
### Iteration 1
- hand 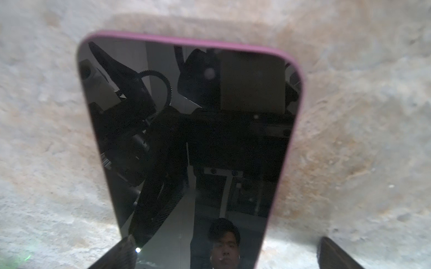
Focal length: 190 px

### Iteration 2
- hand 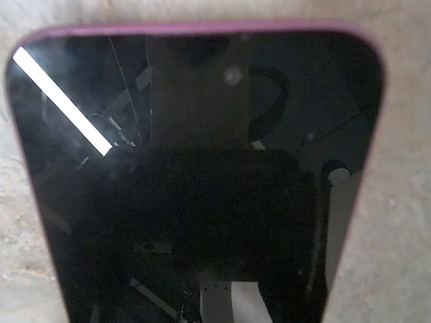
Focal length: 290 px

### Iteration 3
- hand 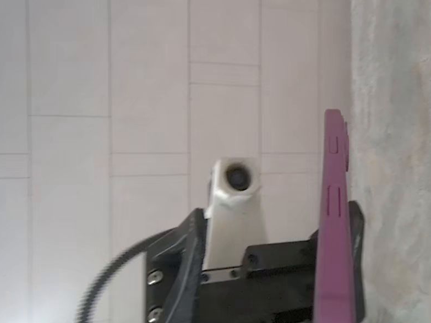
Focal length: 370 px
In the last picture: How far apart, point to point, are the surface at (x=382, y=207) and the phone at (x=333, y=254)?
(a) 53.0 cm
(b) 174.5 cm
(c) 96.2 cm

a

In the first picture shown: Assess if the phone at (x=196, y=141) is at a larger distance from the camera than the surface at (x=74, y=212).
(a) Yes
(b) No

b

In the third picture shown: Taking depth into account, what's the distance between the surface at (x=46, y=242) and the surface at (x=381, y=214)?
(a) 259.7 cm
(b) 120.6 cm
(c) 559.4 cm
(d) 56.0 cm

d

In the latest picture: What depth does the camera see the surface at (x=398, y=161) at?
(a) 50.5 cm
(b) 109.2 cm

a

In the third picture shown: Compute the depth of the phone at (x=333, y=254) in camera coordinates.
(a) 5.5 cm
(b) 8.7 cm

b

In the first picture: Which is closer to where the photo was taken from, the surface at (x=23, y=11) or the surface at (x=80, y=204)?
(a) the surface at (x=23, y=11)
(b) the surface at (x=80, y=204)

a

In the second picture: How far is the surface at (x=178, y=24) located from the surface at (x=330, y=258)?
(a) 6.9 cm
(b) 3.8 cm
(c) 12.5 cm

a

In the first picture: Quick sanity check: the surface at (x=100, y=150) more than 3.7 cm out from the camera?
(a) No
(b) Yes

b

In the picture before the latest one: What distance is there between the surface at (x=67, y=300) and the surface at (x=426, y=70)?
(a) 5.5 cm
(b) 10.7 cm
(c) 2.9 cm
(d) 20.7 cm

b

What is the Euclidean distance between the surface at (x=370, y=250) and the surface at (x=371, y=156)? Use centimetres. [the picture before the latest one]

2.7 cm

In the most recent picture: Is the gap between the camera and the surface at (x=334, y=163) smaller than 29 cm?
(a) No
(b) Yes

b

